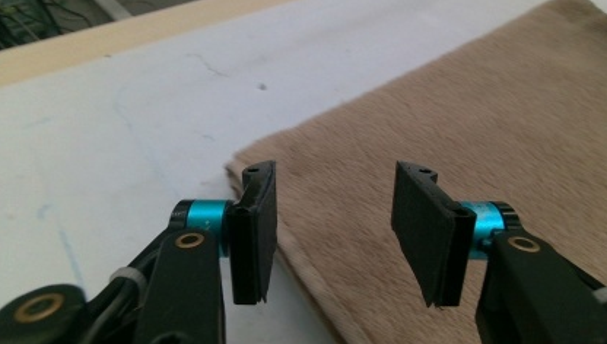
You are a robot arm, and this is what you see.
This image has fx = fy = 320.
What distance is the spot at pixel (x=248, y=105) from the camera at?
22.0 centimetres
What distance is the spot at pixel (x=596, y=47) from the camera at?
26.9 centimetres
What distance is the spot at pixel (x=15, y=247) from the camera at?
15.3 centimetres
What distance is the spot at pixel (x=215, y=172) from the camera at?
18.6 centimetres
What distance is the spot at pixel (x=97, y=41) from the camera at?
25.5 centimetres
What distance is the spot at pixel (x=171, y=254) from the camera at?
6.5 centimetres
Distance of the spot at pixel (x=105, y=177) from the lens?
18.0 centimetres
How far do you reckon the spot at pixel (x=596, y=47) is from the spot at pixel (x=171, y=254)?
36.7 centimetres
